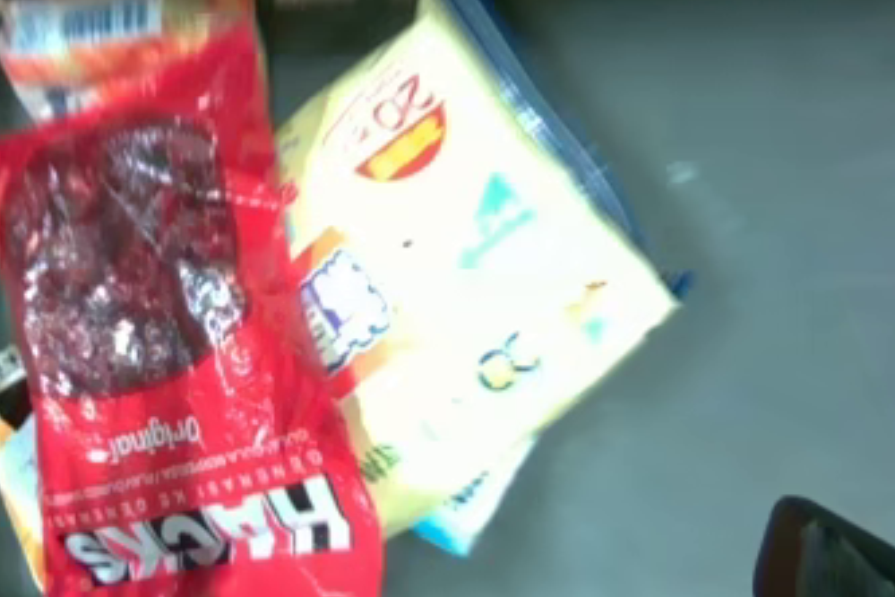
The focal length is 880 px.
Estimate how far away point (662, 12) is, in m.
0.282
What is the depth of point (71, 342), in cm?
24.1
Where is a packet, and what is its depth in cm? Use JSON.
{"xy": [210, 544], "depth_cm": 23.3}
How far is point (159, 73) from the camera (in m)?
0.246
